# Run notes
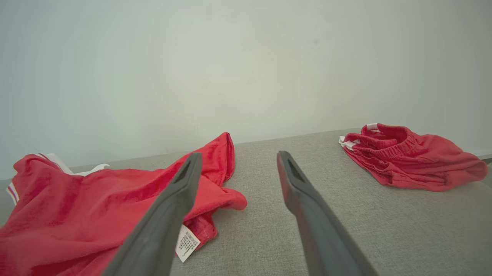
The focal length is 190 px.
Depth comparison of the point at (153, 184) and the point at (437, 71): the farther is the point at (437, 71).
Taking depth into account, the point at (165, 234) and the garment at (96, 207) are 9.6 in apart.
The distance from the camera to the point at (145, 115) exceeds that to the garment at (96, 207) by 13.7 in.
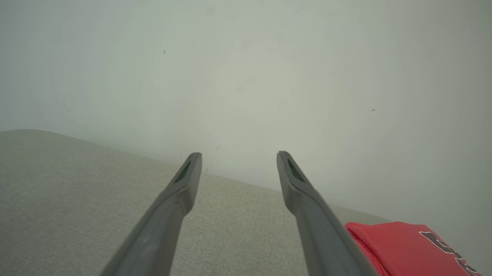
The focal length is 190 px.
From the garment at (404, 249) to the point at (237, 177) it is 17.4 in.
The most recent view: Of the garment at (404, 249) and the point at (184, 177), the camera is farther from the garment at (404, 249).
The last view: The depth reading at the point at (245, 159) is 23.2 in.
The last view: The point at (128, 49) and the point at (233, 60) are 12.3 in apart.
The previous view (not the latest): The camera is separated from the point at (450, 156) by 10.3 in.
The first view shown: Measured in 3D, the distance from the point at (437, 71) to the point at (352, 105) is 11.1 in.
